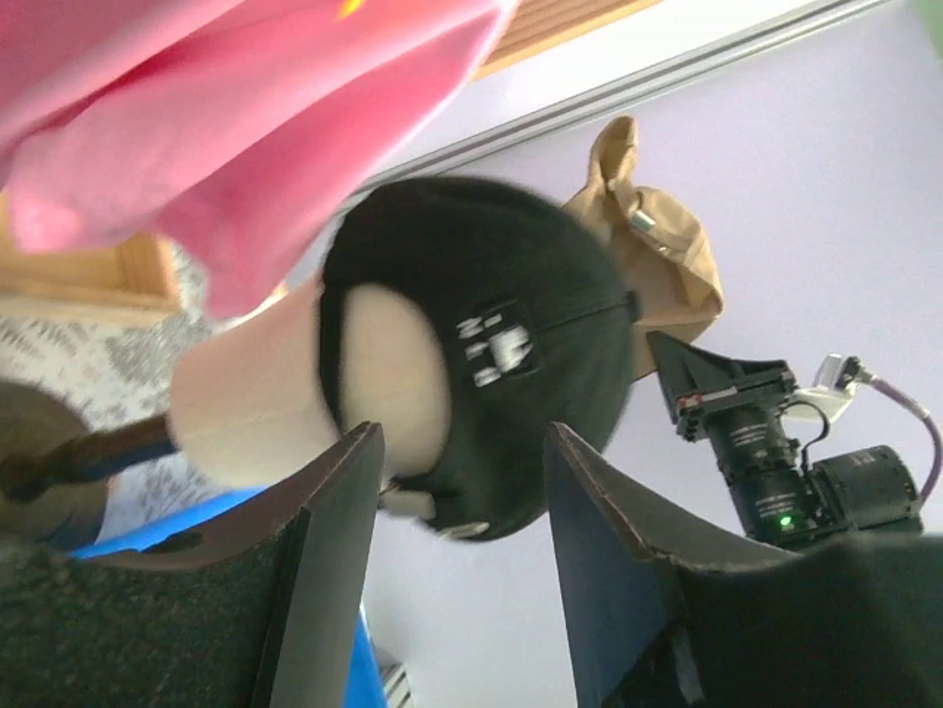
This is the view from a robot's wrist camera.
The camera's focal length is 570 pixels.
Q1. Tell the distance of the fingers tips to the pink shirt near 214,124. Roughly is fine. Write numbers in words.
A1. one hundred sixty-four millimetres

Q2. Work out how far left or right the black fabric near 476,250 is from the claw. Roughly is fine. Write numbers in words.
A2. right five millimetres

Q3. Ignoring left-right and up-down, how far ahead of the fingers along the gripper's axis is the black fabric near 476,250? Roughly is fine. Write numbers in words.
A3. one hundred nine millimetres

